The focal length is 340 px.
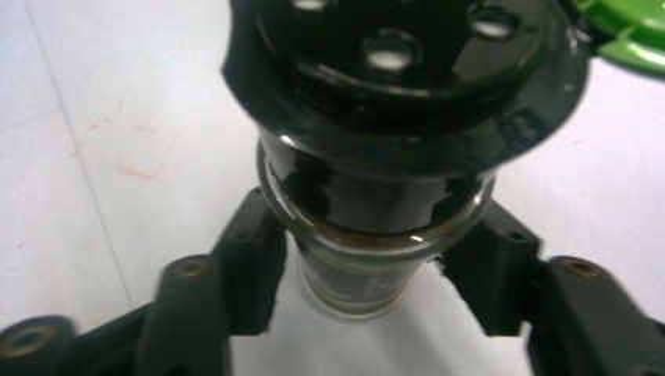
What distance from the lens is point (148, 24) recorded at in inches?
7.59

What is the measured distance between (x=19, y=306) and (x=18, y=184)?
0.181ft

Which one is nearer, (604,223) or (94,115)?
(604,223)

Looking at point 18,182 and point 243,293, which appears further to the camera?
point 18,182

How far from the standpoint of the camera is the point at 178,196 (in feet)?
0.46

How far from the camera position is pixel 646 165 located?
0.14 metres

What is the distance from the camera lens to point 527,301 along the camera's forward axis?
7.1cm

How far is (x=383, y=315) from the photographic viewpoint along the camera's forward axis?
0.12 metres

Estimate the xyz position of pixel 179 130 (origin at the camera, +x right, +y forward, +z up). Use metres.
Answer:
(-0.070, 0.157, 0.027)

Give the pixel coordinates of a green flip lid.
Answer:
(626, 30)

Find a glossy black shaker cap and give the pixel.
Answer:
(408, 54)

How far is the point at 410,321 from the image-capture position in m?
0.12

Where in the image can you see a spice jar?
(369, 235)

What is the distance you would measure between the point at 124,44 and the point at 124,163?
0.08m

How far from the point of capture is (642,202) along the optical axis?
13.6 cm

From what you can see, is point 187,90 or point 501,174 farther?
point 187,90

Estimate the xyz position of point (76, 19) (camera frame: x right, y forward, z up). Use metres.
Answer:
(-0.147, 0.195, 0.098)

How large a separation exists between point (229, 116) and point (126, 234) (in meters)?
0.07

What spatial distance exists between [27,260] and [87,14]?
0.15m

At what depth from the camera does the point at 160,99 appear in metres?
0.17
